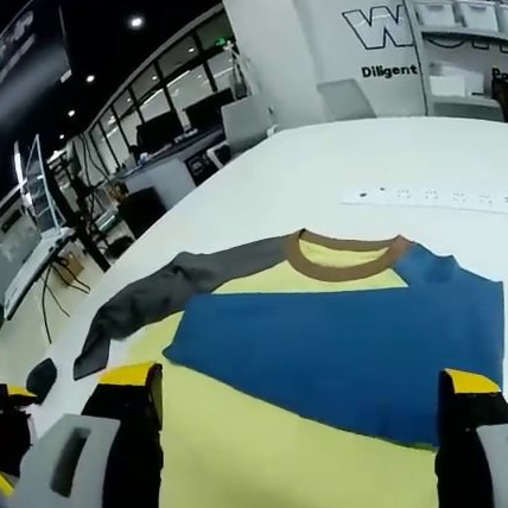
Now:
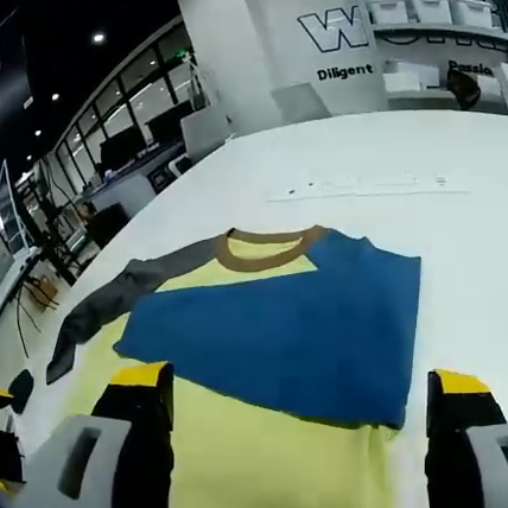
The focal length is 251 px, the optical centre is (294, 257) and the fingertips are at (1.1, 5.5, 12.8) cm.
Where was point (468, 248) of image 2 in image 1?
out of view
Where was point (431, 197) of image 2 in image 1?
[501, 218]
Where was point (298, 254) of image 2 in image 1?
[384, 267]
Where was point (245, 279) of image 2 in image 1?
[323, 289]
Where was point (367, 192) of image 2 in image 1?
[440, 206]
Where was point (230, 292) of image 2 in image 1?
[304, 301]
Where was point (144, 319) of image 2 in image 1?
[198, 323]
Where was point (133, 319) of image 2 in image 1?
[186, 322]
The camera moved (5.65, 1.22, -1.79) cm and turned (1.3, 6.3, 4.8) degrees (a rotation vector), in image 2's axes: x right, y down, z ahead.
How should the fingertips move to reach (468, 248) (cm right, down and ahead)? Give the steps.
Same point in image 1: out of view, so can't triangulate
Estimated depth ≈ 20.5 cm
Right of the camera ≈ 17.1 cm
Down from the camera ≈ -0.9 cm
Offset = (right, down, depth) - fingertips = (17.1, -0.9, 20.5) - (1.1, 5.5, 12.8) = (16.0, -6.4, 7.7) cm
Between the fingers? no
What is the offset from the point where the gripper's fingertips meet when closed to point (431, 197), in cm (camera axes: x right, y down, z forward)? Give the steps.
Same point in image 1: (501, 218)
Lens distortion: too large to triangulate
Estimated depth ≈ 28.5 cm
Right of the camera ≈ 17.8 cm
Down from the camera ≈ -7.8 cm
Offset = (right, down, depth) - fingertips = (17.8, -7.8, 28.5) - (1.1, 5.5, 12.8) = (16.7, -13.3, 15.7) cm
Between the fingers? no
